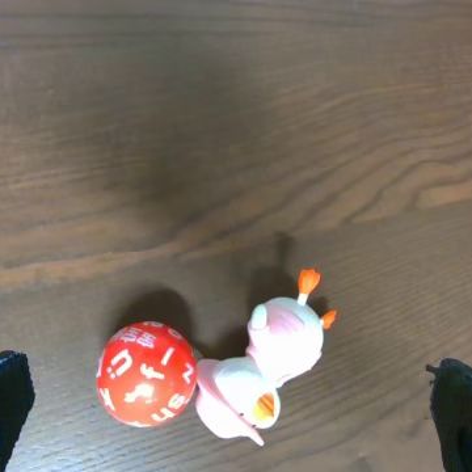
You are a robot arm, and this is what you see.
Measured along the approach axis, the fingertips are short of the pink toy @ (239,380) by 0.140 metres.
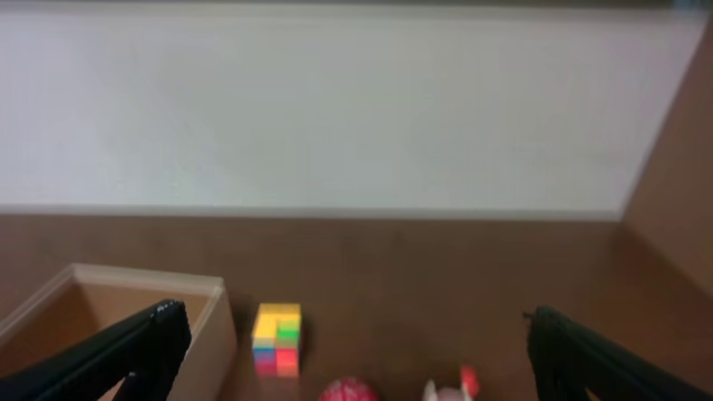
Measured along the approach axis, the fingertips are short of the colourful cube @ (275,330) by 0.234 metres.
